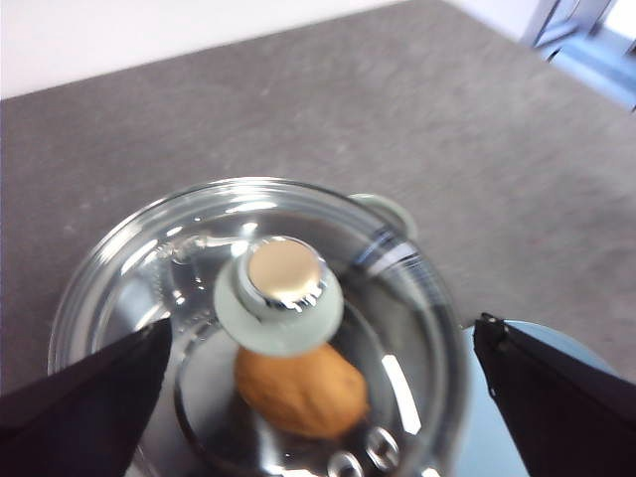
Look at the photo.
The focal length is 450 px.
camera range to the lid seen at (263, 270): 9 inches.
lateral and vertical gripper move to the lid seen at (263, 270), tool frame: Left: 1 inch, down: 1 inch.
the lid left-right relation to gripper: Left.
